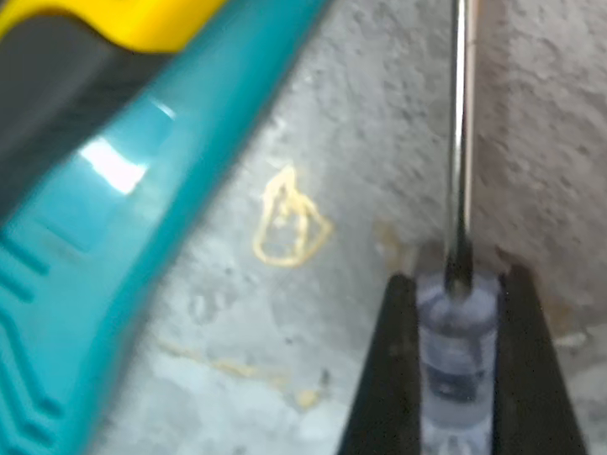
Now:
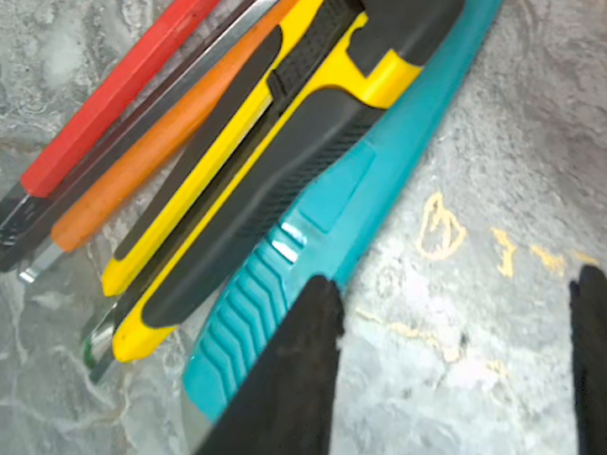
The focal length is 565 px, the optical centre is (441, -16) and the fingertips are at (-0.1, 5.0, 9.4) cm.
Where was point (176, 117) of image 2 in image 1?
out of view
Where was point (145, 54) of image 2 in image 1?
out of view
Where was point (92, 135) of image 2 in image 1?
out of view
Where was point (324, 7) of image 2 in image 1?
out of view
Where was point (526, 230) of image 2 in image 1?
[425, 223]
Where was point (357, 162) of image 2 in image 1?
[140, 133]
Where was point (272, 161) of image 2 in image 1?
out of view
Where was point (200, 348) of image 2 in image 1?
out of view
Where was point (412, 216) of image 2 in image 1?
[247, 204]
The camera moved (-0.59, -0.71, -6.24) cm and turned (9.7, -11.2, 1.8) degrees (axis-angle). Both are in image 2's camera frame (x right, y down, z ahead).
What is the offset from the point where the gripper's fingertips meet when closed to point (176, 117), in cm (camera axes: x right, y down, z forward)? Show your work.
Match in image 1: out of view, so can't triangulate
Depth by eye ≈ 16.9 cm
Right of the camera ≈ -7.9 cm
Down from the camera ≈ 3.7 cm
From the fingertips = (right, down, depth) - fingertips = (-7.9, 3.7, 16.9) - (-0.1, 5.0, 9.4) = (-7.8, -1.3, 7.5) cm
Between the fingers? no
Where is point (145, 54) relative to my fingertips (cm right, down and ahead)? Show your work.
Match in image 1: out of view, so can't triangulate
Depth by eye ≈ 17.4 cm
Right of the camera ≈ -9.1 cm
Down from the camera ≈ 2.0 cm
From the fingertips = (right, down, depth) - fingertips = (-9.1, 2.0, 17.4) - (-0.1, 5.0, 9.4) = (-9.0, -3.0, 8.0) cm
Between the fingers? no
